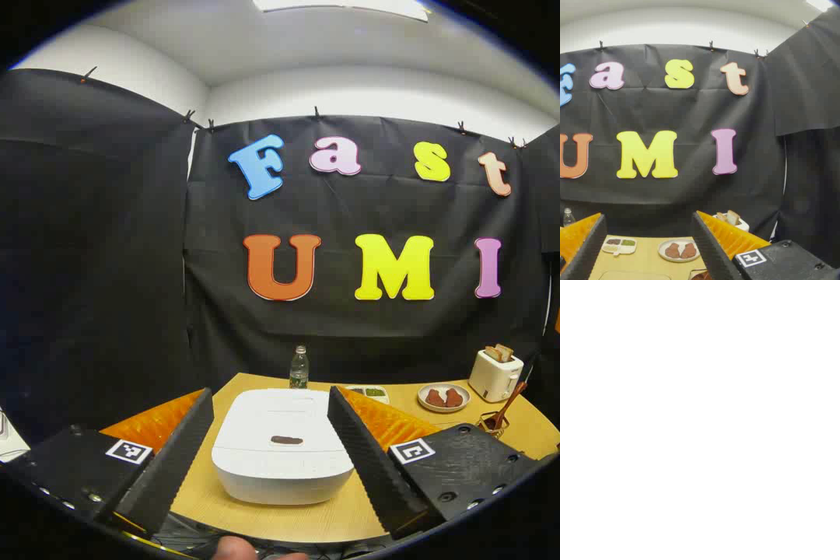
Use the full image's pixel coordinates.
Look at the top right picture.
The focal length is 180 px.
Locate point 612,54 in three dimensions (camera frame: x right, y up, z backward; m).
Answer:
(-0.560, 0.710, -0.981)

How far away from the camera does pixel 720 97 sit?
114.5 cm

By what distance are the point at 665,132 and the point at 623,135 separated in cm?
25.4

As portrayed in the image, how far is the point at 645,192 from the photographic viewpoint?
2.959ft

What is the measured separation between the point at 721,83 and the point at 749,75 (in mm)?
286

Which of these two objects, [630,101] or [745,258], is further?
[630,101]

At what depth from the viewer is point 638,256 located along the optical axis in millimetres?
559

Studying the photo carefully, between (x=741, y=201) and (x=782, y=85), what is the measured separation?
96.4 cm

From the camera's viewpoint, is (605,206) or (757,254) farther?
(605,206)

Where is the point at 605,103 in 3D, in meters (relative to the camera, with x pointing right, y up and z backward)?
(-0.558, 0.267, -0.919)

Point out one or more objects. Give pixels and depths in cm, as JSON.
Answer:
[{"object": "small sectioned dish", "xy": [619, 245], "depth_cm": 60.3}]

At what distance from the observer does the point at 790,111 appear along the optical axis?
1087 millimetres

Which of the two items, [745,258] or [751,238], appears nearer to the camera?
[745,258]

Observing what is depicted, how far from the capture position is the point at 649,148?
0.968 metres

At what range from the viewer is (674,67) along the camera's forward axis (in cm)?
110.4

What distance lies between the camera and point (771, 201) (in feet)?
3.567

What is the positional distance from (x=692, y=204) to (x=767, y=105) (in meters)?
0.939

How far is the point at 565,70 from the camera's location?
82.9 centimetres
